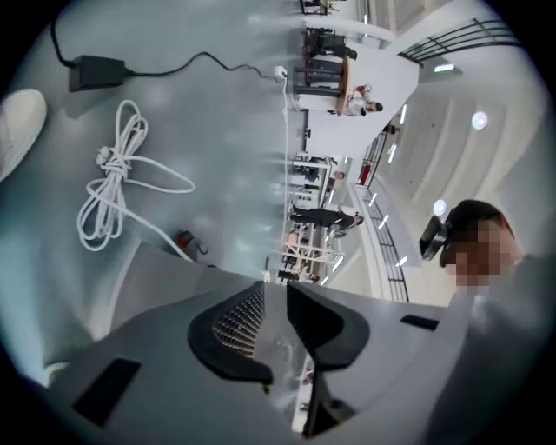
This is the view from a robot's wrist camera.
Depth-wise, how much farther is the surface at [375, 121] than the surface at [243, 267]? 1.89 m.
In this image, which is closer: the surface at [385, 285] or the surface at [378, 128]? The surface at [385, 285].
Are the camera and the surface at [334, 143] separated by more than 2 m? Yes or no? Yes.
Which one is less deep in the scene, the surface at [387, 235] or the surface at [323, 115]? The surface at [323, 115].
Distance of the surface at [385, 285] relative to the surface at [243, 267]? 3.58 m.
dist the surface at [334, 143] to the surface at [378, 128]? 1.53 m.
